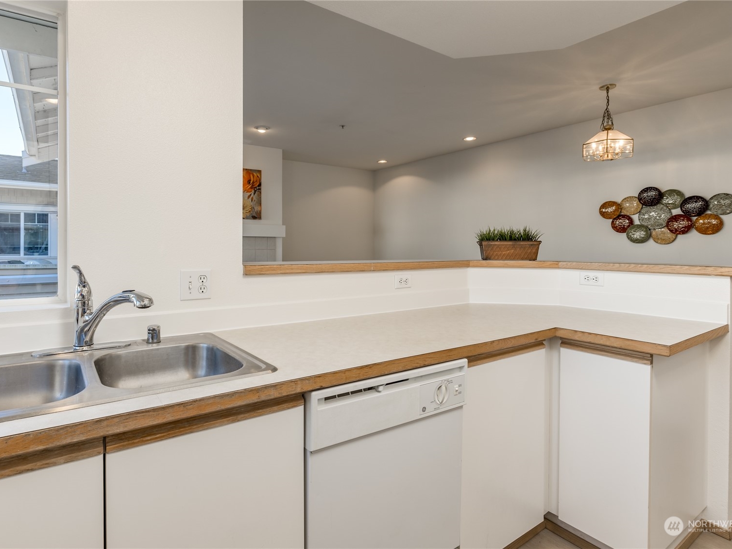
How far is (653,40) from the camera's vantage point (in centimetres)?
293

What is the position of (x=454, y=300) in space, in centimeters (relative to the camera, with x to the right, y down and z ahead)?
(47, 14, 224)

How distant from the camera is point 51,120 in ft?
4.15

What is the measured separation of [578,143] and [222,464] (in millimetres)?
5224

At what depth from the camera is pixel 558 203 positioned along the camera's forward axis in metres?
5.13

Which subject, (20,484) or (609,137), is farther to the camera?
(609,137)

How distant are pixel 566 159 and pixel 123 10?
4910 mm

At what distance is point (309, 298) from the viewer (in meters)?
1.70

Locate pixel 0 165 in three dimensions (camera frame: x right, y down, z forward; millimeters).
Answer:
(-1106, -328, 1212)

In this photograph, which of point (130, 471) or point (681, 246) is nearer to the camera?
point (130, 471)

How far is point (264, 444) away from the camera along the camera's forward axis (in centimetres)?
91

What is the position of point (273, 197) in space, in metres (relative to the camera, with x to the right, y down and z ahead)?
(-1.30, -1.07, 5.75)

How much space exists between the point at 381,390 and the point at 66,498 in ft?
2.24

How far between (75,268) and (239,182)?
2.01 feet

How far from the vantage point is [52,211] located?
1.28 meters

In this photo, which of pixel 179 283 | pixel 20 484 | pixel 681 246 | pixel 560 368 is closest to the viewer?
pixel 20 484

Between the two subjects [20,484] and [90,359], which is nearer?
[20,484]

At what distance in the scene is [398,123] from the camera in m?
4.82

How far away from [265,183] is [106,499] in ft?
17.6

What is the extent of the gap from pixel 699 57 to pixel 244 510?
420cm

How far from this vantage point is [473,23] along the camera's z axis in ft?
5.67

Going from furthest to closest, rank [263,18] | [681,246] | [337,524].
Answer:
[681,246] > [263,18] > [337,524]

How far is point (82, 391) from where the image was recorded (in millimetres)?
818
